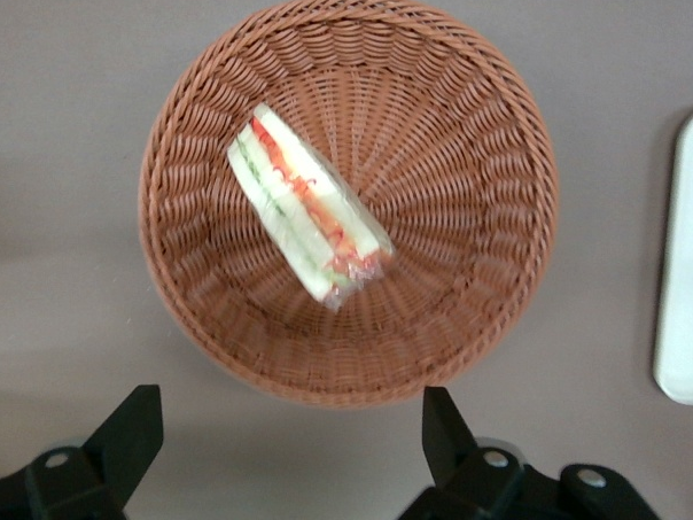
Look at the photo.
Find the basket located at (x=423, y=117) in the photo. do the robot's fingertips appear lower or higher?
Lower.
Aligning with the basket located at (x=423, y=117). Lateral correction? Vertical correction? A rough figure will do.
8 centimeters to the right and 12 centimeters up.
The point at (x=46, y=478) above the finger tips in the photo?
No.
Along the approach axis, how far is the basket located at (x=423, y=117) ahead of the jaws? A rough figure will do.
19 centimeters.
